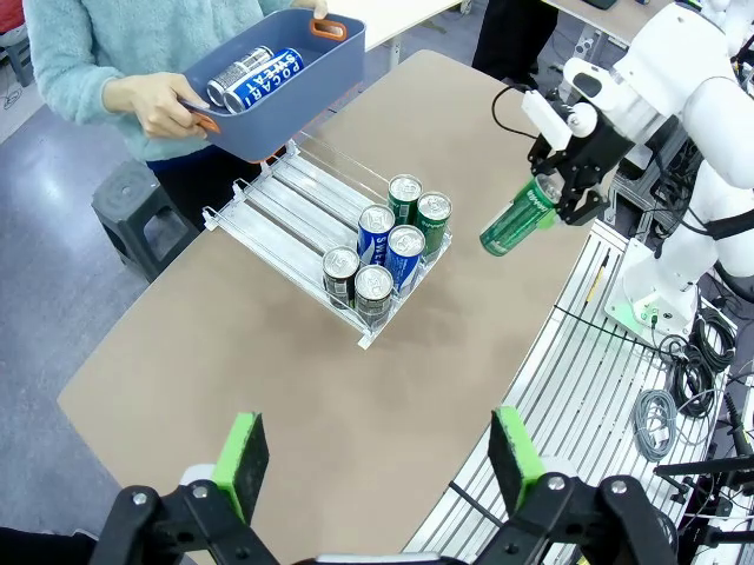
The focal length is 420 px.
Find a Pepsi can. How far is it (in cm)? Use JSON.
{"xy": [407, 238], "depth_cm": 58.6}
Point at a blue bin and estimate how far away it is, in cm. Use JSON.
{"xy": [233, 132], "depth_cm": 54.2}
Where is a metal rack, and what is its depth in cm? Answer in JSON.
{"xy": [299, 211], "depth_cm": 76.0}
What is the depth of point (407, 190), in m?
0.62
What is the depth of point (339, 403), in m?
0.62
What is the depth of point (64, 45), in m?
0.46
